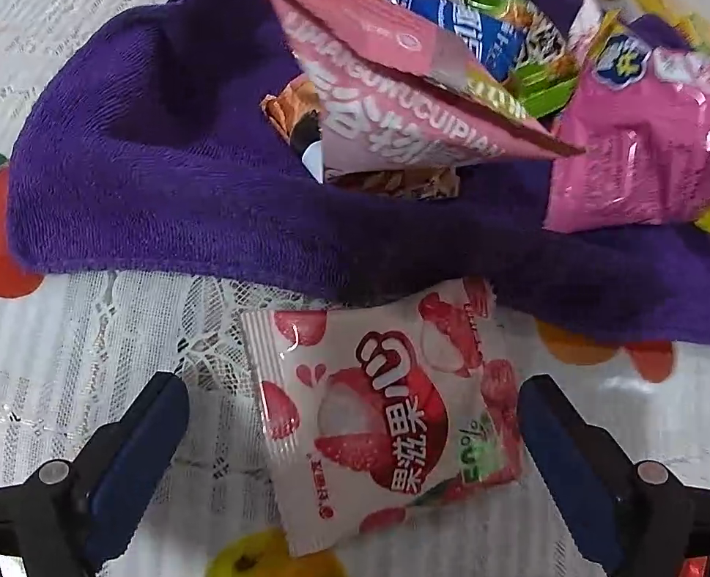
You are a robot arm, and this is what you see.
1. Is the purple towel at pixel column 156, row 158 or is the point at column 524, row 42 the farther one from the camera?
The point at column 524, row 42
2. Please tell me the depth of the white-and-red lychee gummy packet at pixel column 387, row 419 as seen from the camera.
0.115 m
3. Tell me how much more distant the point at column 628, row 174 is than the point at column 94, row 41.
0.047 m
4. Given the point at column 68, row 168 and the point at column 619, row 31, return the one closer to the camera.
The point at column 68, row 168
